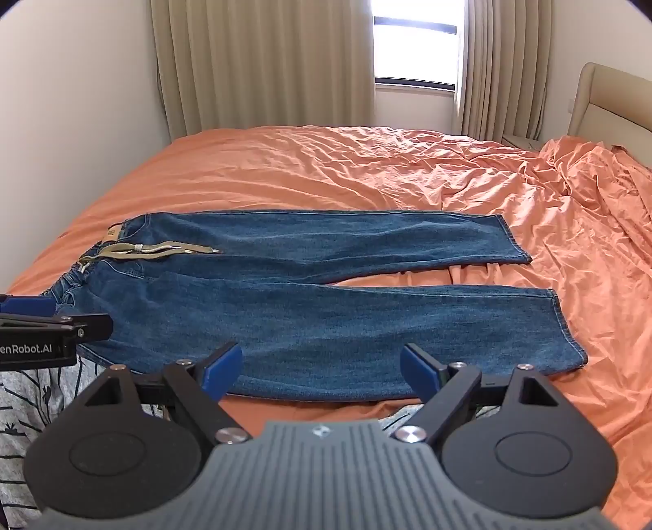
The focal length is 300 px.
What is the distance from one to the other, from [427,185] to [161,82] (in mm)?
1815

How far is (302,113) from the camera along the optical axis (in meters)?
1.64

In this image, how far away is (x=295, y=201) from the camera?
2.313ft

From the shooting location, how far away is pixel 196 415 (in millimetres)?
63

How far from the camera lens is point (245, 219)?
636 mm

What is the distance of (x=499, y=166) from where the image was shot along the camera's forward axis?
89.9 cm

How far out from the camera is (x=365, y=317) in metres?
0.43

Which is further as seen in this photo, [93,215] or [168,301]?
[93,215]

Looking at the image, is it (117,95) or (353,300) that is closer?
(353,300)

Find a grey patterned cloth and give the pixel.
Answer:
(37, 391)

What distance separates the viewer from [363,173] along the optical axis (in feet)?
2.70

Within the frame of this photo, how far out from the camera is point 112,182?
124.0 centimetres

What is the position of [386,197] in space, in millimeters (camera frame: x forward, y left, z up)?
(689, -147, 181)

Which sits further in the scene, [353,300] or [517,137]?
[517,137]

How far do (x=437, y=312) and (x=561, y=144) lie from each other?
1164 millimetres

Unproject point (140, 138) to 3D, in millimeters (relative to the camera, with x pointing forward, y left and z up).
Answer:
(1417, 1073, 797)

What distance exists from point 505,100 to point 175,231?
1.92 metres

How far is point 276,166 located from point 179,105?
136.4 cm
